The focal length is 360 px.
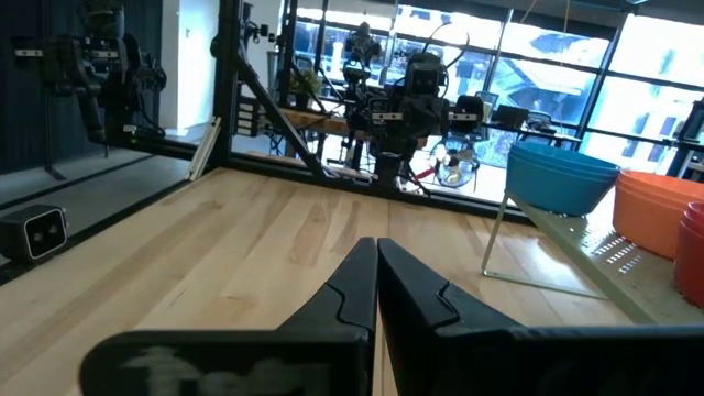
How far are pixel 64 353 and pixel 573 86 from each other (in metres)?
5.287

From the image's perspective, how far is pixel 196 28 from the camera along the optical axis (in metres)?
3.915

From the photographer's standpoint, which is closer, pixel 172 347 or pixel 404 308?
pixel 172 347

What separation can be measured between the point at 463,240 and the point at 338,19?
174.99 inches

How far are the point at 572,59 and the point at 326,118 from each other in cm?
404.8

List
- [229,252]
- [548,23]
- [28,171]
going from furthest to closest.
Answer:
[548,23] → [28,171] → [229,252]

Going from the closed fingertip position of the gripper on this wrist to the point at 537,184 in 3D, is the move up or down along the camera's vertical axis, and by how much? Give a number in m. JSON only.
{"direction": "up", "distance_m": 0.032}

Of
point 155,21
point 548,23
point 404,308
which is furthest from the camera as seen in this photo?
point 548,23

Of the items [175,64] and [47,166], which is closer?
[47,166]

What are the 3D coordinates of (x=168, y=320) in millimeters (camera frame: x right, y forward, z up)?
(-168, 331, -115)

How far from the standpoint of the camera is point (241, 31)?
0.715m

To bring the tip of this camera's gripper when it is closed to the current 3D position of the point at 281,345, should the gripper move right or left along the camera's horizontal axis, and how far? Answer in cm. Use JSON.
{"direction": "left", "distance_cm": 1.7}

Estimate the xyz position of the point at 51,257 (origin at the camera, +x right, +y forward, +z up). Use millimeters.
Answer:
(-324, 385, -67)

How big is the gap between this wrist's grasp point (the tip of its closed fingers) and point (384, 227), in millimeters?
525

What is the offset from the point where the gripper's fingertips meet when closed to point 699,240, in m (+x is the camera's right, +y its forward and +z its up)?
(0.220, 0.125, -0.010)

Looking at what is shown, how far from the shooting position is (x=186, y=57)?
3.885m

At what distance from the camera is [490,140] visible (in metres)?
4.099

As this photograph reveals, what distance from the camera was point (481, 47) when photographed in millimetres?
4410

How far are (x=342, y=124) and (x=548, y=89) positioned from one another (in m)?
3.816

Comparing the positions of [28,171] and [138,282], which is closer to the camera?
[138,282]

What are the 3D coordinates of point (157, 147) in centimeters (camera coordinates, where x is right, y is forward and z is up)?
(-42.8, 79.4, 10.9)

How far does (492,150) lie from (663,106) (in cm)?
226.9

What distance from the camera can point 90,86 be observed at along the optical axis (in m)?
0.703

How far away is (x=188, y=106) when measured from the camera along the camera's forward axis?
408.5cm

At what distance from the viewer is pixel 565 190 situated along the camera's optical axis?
0.373 m

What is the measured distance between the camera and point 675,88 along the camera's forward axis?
4.265 m

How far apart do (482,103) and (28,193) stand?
2840mm
